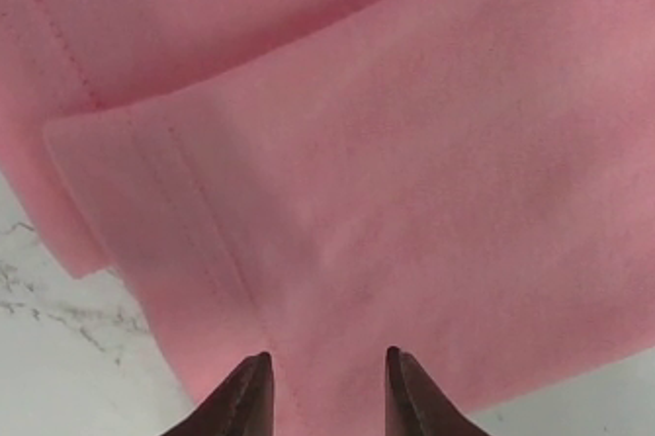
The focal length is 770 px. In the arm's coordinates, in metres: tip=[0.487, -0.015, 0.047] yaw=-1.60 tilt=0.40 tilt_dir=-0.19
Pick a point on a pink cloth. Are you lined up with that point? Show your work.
Pink cloth: pixel (507, 88)
Going straight down, the gripper lands at: (317, 294)
Error right in the picture: about 0.040 m
Error up in the picture: about 0.046 m
Picture right, in the arm's axes = (cos(yaw), sin(yaw)) = (cos(-1.60), sin(-1.60)) = (-0.029, -1.000)
Picture up, in the arm's axes = (-sin(yaw), cos(yaw)) = (1.000, -0.029)
Move = error right * picture right + error up * picture up = 0.040 * (-0.029, -1.000) + 0.046 * (1.000, -0.029) = (0.045, -0.041) m
Goal = tip + move = (0.487, -0.015) + (0.045, -0.041) = (0.532, -0.056) m
Length of the move = sqrt(0.045^2 + (-0.041)^2) = 0.061 m
Lined up (within 0.02 m)? 0.061 >= 0.02, so no
